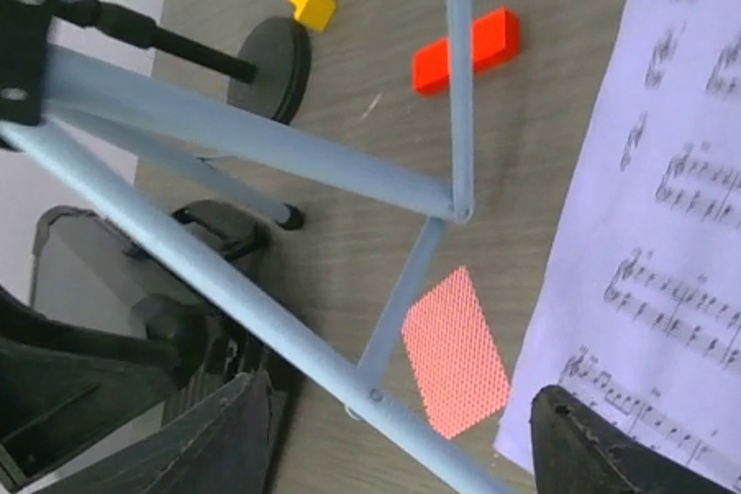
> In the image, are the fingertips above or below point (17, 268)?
Below
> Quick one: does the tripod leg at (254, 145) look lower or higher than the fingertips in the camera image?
Higher
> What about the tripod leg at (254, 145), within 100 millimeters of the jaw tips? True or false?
False
